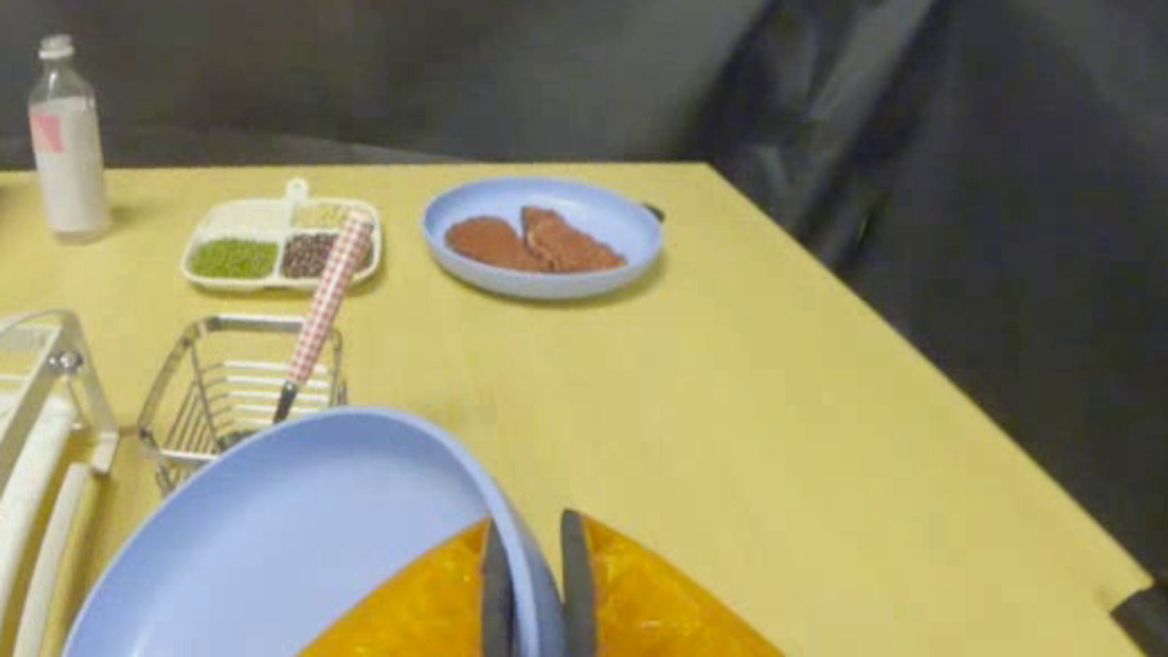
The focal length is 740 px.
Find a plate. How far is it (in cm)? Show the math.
Location: (597, 210)
Opposite edges: (426, 239), (660, 239)
Size in pixels = 660 − 426 = 234 px
Actual size ≈ 20.1 cm
Depth = focal length × actual size ÷ size in pixels = 740 × 20.1 ÷ 234 = 63.6 cm
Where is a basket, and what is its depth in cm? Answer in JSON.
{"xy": [219, 383], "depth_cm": 43.4}
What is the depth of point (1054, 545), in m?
0.329
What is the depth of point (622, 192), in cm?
79.9
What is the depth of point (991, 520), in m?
0.354
